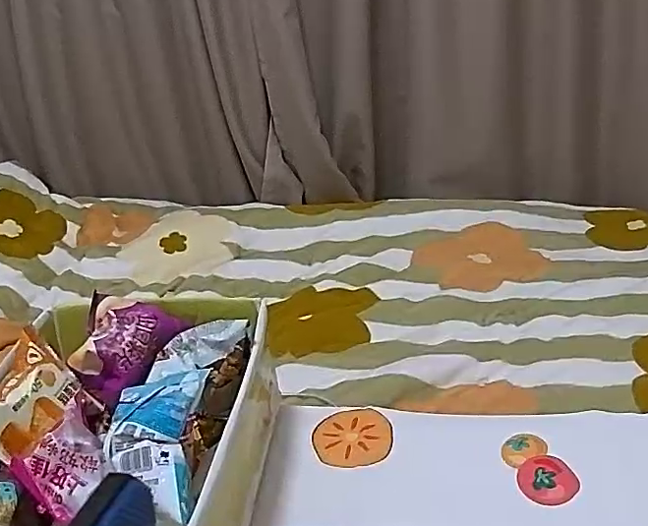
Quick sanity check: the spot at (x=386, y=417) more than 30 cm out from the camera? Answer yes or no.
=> Yes
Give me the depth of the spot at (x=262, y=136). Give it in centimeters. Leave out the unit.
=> 160
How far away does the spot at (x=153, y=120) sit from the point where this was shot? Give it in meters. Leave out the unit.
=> 1.67
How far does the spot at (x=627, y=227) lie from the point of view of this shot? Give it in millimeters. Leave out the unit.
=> 1300
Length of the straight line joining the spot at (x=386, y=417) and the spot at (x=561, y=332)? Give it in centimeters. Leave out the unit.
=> 53
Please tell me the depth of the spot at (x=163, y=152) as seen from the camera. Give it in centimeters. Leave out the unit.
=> 171
